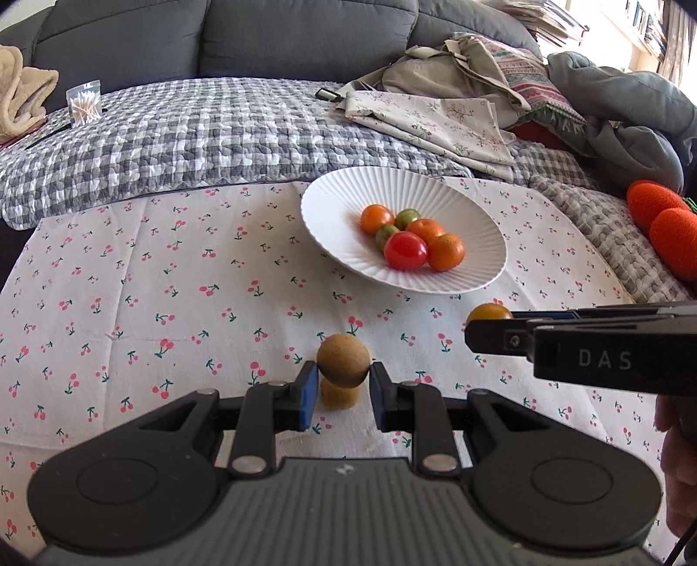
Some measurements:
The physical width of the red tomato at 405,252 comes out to 3.8 cm.
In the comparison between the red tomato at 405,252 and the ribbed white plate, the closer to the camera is the red tomato.
